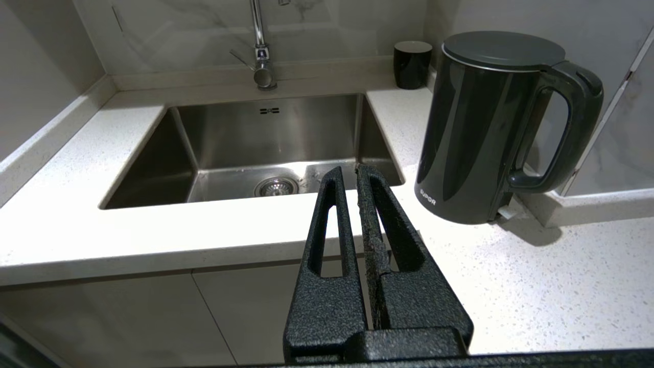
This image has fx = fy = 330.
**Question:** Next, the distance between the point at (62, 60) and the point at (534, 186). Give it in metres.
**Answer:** roughly 0.919 metres

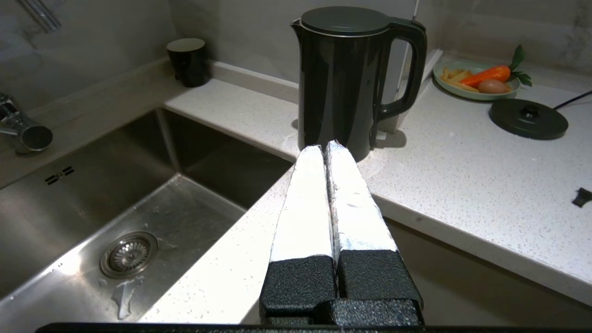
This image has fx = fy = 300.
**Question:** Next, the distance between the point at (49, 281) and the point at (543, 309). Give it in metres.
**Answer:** roughly 0.877 metres

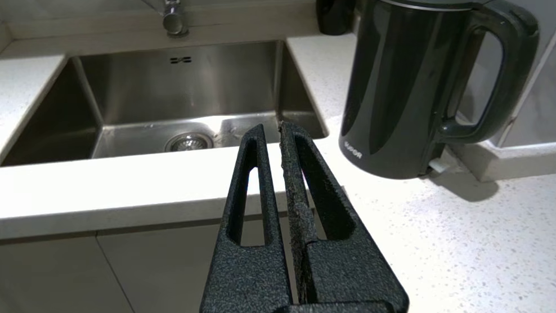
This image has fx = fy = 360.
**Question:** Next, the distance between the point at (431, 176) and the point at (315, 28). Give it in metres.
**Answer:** roughly 0.504 metres

